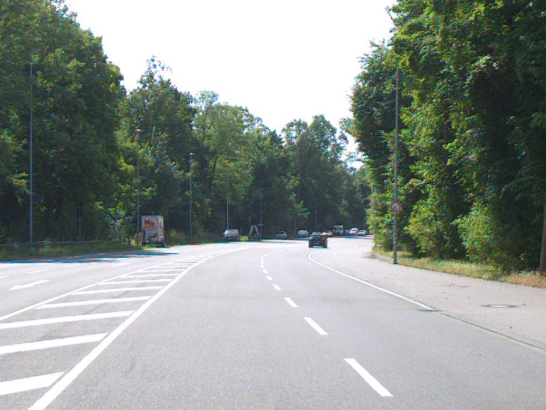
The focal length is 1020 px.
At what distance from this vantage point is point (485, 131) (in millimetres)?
37192

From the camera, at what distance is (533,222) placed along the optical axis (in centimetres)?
3709

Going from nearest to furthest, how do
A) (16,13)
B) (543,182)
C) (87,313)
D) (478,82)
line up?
(87,313), (543,182), (478,82), (16,13)

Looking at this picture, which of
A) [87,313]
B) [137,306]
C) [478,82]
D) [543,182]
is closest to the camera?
[87,313]

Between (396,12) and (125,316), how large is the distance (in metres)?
39.3

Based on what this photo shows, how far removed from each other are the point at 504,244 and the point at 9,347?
27.8 m

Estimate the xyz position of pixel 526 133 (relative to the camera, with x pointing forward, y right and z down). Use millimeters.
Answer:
(33814, 8307, -2229)

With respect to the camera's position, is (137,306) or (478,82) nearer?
(137,306)

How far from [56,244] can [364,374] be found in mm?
51481

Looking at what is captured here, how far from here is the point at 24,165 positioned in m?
64.6

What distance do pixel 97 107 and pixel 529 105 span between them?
145ft

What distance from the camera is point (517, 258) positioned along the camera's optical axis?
125 feet

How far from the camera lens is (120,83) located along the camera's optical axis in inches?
2994

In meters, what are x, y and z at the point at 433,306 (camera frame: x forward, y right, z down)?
(22.51, 3.51, 2.13)

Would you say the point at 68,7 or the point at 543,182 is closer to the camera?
the point at 543,182

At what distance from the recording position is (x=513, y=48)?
32.8 m

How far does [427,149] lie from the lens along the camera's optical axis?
186 ft

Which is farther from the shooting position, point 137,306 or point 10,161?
point 10,161

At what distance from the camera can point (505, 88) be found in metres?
36.9

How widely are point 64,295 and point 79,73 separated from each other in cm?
5113

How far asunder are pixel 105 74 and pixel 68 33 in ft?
18.3

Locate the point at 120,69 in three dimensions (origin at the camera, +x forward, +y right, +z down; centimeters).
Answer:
(7548, -1134, -956)

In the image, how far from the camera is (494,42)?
34494 mm
